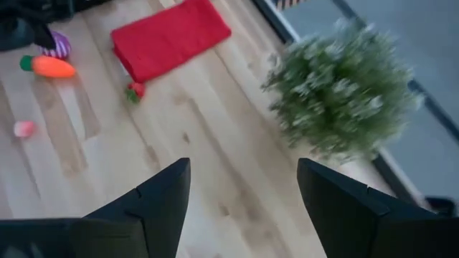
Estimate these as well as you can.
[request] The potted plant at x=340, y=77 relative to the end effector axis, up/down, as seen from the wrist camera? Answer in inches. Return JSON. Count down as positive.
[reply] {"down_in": -0.7}
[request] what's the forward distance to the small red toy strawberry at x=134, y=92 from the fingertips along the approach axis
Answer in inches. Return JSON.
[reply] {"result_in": 12.9}
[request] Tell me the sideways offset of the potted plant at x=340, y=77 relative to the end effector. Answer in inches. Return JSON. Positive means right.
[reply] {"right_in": 4.5}
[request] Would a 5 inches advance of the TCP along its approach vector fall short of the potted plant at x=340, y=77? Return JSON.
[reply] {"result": true}
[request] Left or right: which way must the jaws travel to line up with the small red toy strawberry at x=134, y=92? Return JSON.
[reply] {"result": "left"}
